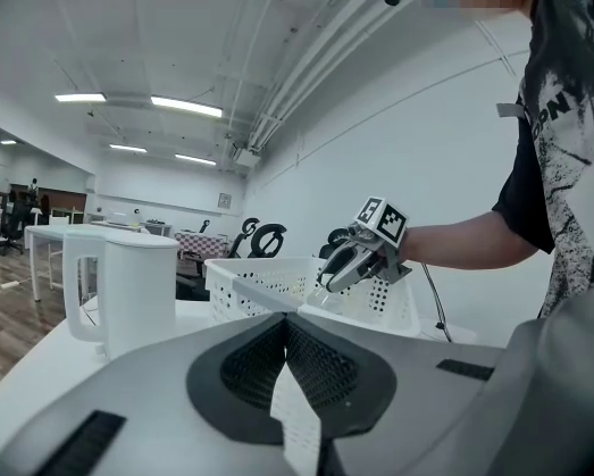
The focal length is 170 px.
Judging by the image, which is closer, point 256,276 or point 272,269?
point 256,276

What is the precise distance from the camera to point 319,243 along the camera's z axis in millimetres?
1860

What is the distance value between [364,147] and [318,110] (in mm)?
1246

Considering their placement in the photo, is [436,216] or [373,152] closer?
[436,216]

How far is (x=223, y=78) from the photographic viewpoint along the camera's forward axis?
219.4 cm

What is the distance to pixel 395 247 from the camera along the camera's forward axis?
282 mm

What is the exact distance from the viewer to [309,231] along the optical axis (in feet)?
6.747

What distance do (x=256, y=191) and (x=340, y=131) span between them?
332.6 cm

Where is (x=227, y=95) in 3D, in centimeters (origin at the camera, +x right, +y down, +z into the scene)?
(-134.1, -283.2, 262.9)

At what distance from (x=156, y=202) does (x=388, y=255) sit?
258.30 inches

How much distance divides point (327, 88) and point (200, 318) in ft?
9.373

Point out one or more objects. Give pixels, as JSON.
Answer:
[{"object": "basket", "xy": [250, 278]}]

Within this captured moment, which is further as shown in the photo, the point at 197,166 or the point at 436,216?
the point at 197,166

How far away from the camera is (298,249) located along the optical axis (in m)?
2.258

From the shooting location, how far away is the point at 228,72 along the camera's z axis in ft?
6.648

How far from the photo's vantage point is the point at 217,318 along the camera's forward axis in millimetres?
224

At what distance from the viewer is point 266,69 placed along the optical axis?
2045 mm

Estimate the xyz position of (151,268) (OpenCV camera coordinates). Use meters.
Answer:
(-0.223, 0.050, 0.213)
